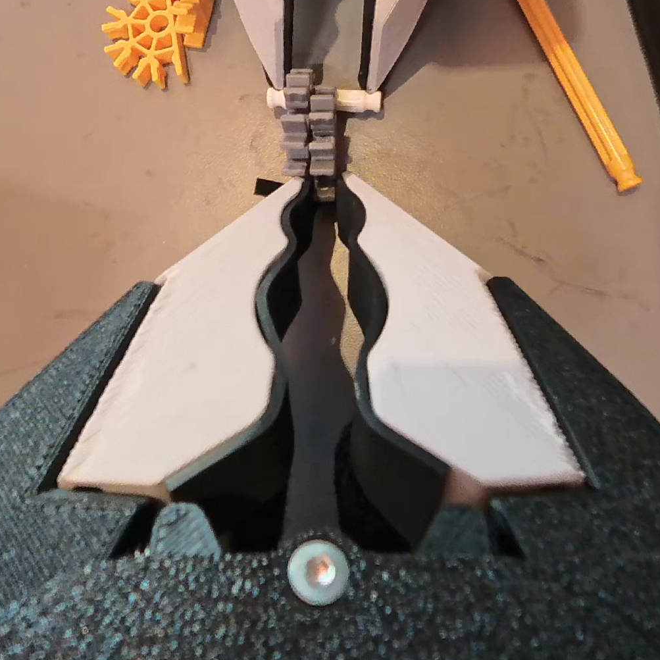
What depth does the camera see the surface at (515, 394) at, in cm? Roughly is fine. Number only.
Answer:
8
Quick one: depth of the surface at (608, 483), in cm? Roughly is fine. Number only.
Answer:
7
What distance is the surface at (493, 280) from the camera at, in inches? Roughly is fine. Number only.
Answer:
4
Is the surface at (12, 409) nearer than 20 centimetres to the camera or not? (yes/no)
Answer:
Yes.
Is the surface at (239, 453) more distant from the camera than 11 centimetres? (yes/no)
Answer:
No.
